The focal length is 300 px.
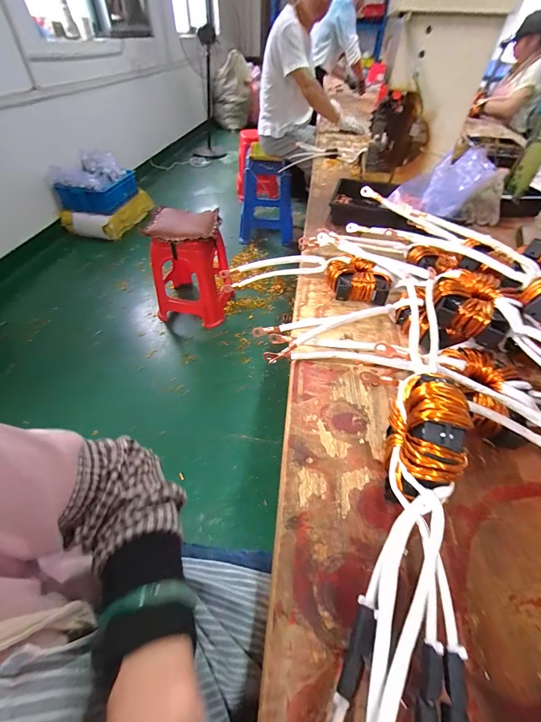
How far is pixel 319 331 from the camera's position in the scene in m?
0.514

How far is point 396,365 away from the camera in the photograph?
46.7 cm

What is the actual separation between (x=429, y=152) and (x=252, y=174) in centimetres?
127.4

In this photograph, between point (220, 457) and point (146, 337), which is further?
point (146, 337)

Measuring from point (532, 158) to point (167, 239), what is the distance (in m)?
1.303

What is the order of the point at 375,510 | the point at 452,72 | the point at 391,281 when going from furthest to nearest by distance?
1. the point at 452,72
2. the point at 391,281
3. the point at 375,510

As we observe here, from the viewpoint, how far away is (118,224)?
204.8 cm

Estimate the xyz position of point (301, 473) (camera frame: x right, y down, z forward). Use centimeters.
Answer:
(3.9, 14.4, 38.2)

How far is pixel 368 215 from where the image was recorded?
0.868 metres

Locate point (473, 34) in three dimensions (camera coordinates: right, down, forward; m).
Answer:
(0.499, -0.804, 0.734)

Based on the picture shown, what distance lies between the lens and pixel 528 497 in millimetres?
372

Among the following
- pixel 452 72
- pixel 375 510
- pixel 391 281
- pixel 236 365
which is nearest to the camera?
pixel 375 510

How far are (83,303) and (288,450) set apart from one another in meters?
1.792

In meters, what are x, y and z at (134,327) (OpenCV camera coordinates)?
(-0.706, -0.174, 1.542)

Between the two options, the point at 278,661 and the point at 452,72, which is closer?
the point at 278,661

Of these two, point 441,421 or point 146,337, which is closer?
point 441,421

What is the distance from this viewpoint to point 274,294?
69.32 inches

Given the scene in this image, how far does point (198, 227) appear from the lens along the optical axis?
53.86 inches

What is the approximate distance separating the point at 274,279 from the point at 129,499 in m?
1.682

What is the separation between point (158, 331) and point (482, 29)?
59.06 inches

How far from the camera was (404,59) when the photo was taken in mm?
796

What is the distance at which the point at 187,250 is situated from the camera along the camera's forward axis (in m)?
1.310

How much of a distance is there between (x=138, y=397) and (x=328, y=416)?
103.4 cm
